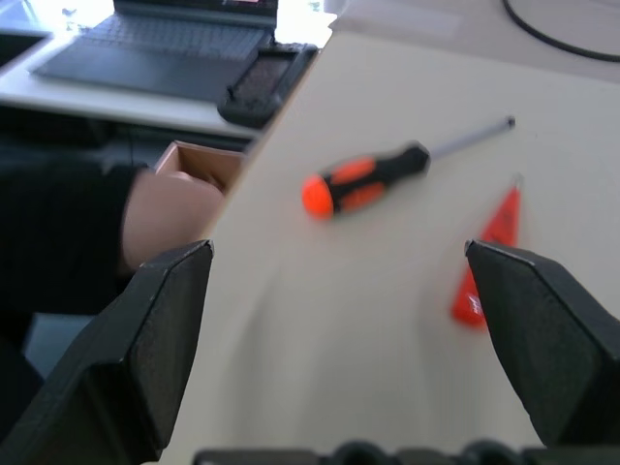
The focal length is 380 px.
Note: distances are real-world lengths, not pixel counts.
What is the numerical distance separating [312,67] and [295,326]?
0.221m

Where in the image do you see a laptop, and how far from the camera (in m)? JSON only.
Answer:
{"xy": [166, 44], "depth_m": 0.658}

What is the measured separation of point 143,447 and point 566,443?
0.243 ft

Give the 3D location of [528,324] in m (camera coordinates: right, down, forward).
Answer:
(0.044, 0.018, 0.076)

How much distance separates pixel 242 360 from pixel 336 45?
10.87 inches

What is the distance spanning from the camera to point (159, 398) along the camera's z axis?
6.7cm

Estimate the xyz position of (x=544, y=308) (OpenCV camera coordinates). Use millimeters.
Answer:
(45, 14, 71)

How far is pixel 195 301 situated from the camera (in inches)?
3.50

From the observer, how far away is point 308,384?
0.496 ft

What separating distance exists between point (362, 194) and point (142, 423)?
159mm

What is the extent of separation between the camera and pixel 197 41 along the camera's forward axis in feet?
2.183

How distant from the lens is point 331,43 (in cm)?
32.6

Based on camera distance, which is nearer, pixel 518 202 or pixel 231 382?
pixel 231 382

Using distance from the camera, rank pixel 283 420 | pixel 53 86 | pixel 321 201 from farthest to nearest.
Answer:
1. pixel 53 86
2. pixel 321 201
3. pixel 283 420

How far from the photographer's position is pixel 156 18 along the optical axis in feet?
2.311

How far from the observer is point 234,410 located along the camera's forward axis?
0.476 ft

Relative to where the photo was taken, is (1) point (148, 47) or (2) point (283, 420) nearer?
(2) point (283, 420)

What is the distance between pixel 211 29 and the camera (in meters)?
0.692
